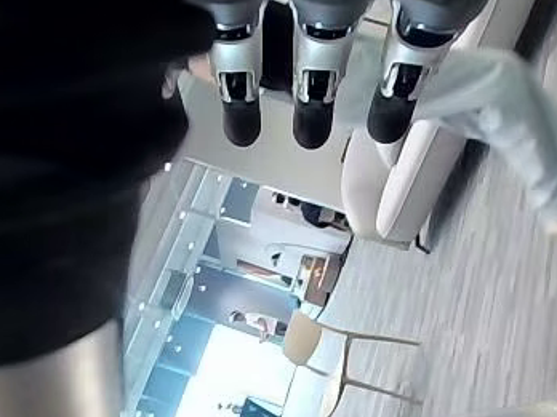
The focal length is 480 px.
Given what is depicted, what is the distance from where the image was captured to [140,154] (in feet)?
0.197

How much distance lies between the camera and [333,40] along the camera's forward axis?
14.8 centimetres

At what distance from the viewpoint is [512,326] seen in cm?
177.3

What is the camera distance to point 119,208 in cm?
6.1

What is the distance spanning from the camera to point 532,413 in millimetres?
175

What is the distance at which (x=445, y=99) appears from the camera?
47.23 inches

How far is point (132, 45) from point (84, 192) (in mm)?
18

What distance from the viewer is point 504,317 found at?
185.3 centimetres

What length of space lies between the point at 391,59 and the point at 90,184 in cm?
11.5

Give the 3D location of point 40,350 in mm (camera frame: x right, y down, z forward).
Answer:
(-31, 19, 61)

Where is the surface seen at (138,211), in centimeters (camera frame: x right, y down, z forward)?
(-2.0, 0.0, 6.7)

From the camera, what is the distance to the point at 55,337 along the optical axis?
61mm

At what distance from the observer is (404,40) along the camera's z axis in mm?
137

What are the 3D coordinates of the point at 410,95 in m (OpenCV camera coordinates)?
(0.043, -0.037, 0.166)
